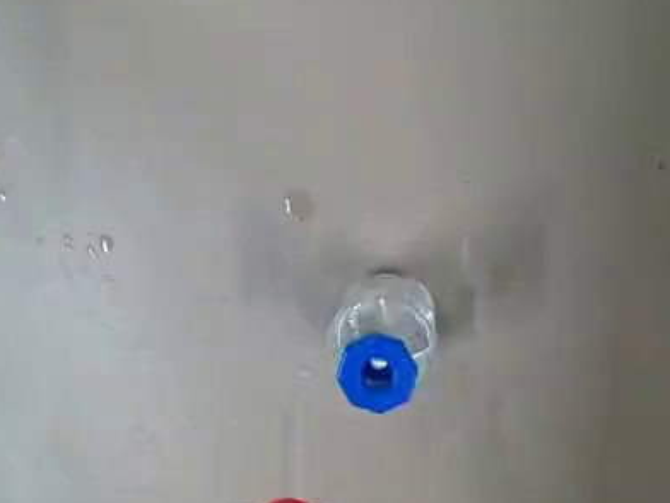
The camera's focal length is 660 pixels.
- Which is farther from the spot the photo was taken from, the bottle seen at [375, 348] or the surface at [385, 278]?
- The surface at [385, 278]
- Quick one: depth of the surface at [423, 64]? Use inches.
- 14.7 inches
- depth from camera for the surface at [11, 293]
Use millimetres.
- 431 millimetres
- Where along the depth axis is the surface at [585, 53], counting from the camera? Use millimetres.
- 360 millimetres
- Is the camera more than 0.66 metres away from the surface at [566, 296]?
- No
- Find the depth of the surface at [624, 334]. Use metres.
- 0.379 metres
